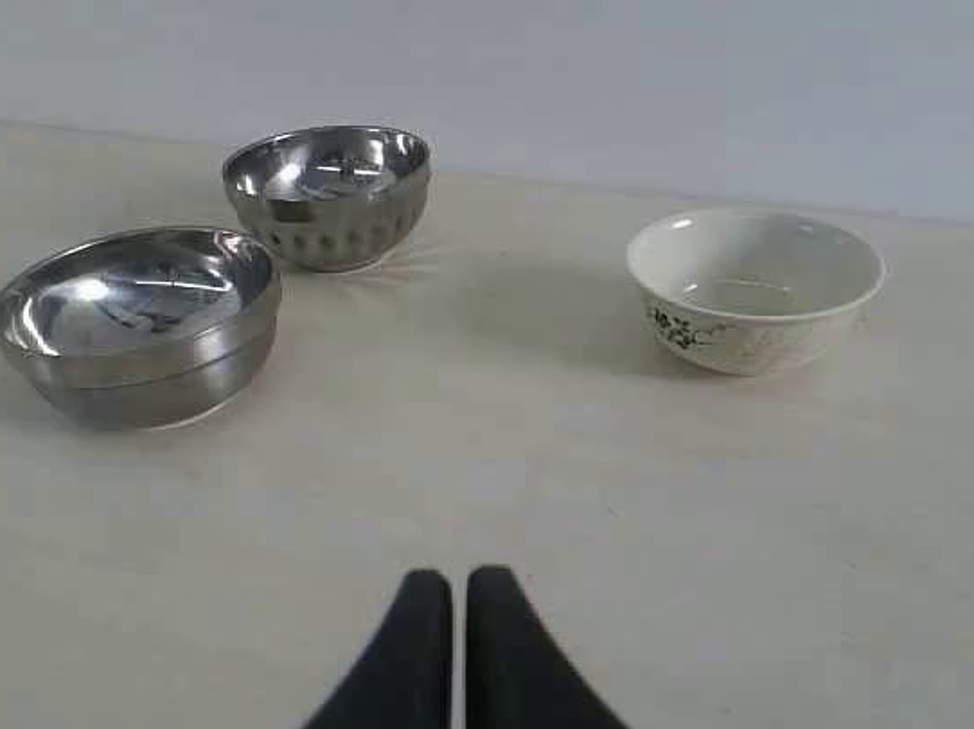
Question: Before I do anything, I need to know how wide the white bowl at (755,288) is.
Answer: 109 millimetres

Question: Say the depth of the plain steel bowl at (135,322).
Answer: 479 millimetres

